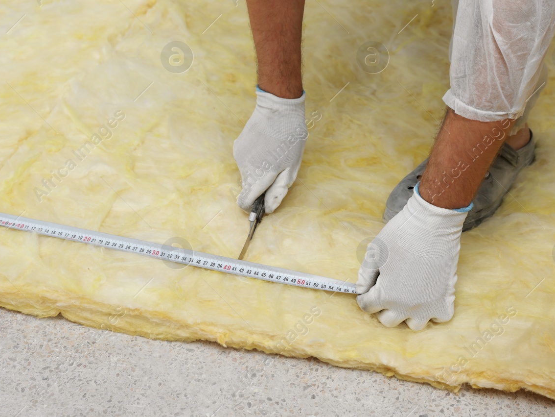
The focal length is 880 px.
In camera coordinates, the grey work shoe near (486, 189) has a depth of 1.14m.
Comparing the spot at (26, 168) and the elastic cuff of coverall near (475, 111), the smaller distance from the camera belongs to the elastic cuff of coverall near (475, 111).
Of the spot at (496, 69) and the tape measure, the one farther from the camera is the tape measure.
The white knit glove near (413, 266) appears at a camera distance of 0.99m.
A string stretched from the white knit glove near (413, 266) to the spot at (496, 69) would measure 0.25m.
